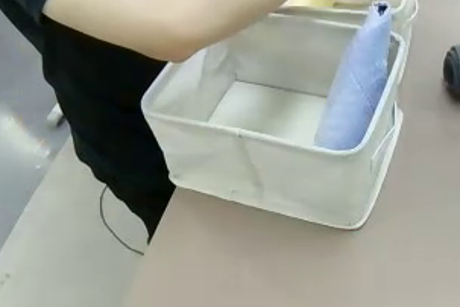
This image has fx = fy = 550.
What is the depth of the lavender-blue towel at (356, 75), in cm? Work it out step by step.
True size ≈ 5.8 cm
Endpoints: (338, 69), (384, 85)
Size in pixels = √((384 - 338)² + (85 - 69)²) = 49 px
Depth = focal length · true size / size in pixels = 550 · 5.8 / 49 = 65.1 cm
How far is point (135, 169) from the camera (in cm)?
91.3
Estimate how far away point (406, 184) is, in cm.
70.4
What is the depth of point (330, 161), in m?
0.583
